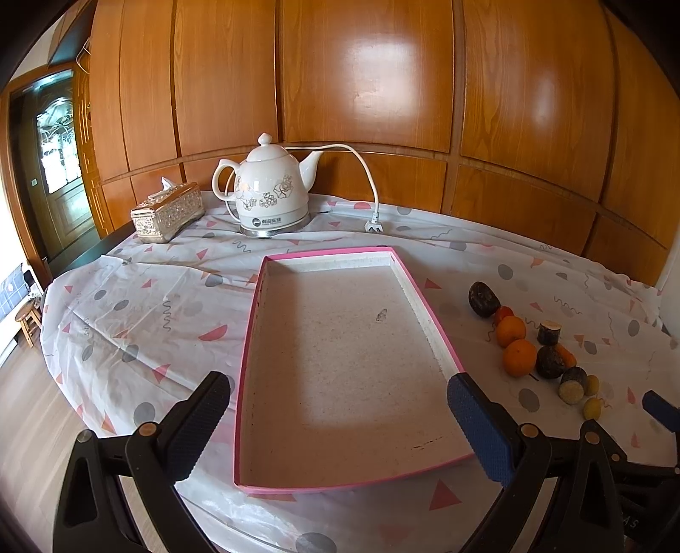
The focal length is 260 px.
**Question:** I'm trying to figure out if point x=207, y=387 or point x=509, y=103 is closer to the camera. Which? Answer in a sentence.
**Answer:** That would be point x=207, y=387.

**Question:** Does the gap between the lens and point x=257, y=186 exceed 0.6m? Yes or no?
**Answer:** No.

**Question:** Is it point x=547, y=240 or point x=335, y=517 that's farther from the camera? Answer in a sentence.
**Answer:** My answer is point x=547, y=240.

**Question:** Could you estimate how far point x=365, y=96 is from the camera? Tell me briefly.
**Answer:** 0.408m or so.

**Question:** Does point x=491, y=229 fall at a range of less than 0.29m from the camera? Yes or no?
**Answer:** No.

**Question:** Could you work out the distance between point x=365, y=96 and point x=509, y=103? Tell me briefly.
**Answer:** ~0.292m

